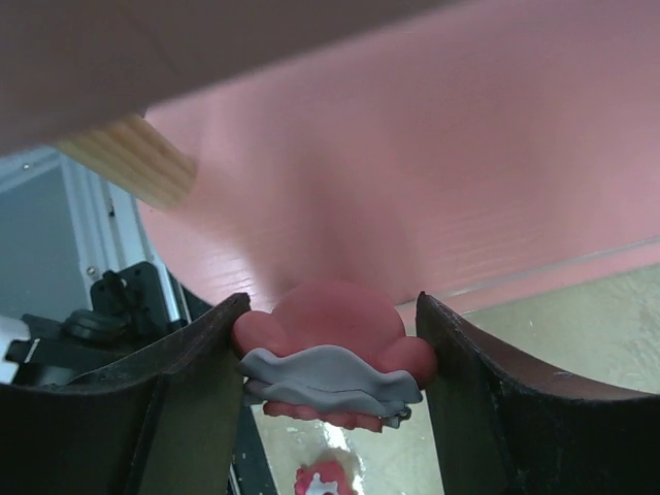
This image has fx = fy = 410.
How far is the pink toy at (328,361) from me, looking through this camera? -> 10.1 centimeters
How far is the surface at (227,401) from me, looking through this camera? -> 11.3 centimeters
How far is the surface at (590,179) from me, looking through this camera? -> 16.7 centimeters
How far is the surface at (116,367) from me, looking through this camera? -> 8.0 centimeters
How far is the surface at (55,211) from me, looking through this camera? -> 44.6 centimeters
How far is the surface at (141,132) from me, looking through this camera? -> 16.0 centimeters
